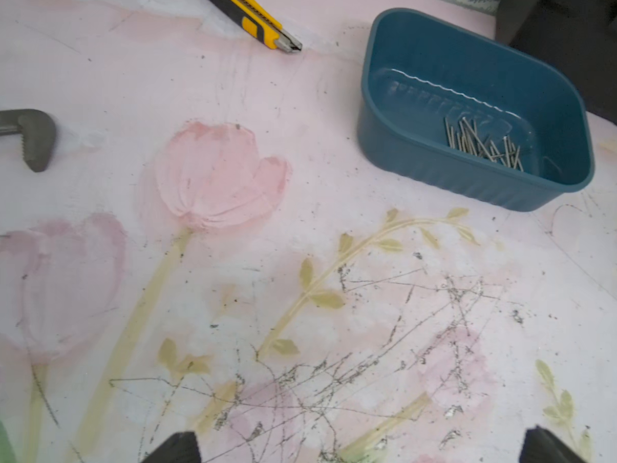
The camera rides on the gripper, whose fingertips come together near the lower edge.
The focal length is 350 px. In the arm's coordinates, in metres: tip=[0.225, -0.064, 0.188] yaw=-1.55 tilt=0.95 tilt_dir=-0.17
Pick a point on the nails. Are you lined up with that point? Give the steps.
Nails: at (486, 147)
Spot straight below the gripper: (299, 444)
Gap right in the picture: about 0.194 m
Gap up in the picture: about 0.286 m
Picture right, in the arm's axes = (cos(yaw), sin(yaw)) = (cos(-1.55), sin(-1.55)) = (0.021, -1.000)
Picture up, in the arm's axes = (-sin(yaw), cos(yaw)) = (1.000, 0.021)
Move = gap right * picture right + gap up * picture up = 0.194 * (0.021, -1.000) + 0.286 * (1.000, 0.021) = (0.290, -0.188) m
New position = tip + move = (0.225, -0.064) + (0.290, -0.188) = (0.515, -0.252) m
Distance to move = sqrt(0.290^2 + (-0.188)^2) = 0.346 m
Lined up (within 0.02 m)? 0.346 >= 0.02, so no
